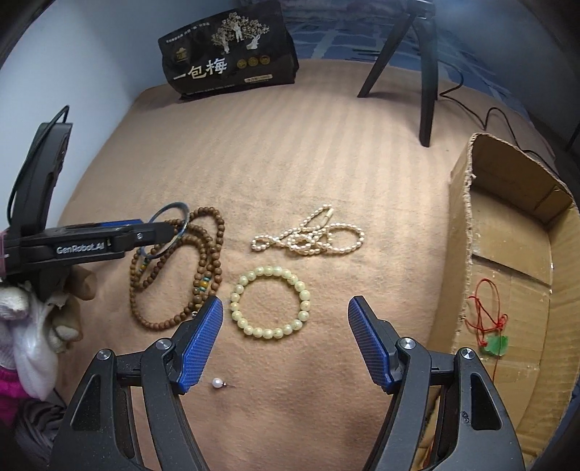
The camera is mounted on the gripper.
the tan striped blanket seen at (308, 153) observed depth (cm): 22
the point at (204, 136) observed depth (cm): 28
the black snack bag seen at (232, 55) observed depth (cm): 26
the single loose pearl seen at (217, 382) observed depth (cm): 14
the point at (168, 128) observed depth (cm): 32
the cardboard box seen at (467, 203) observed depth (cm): 10
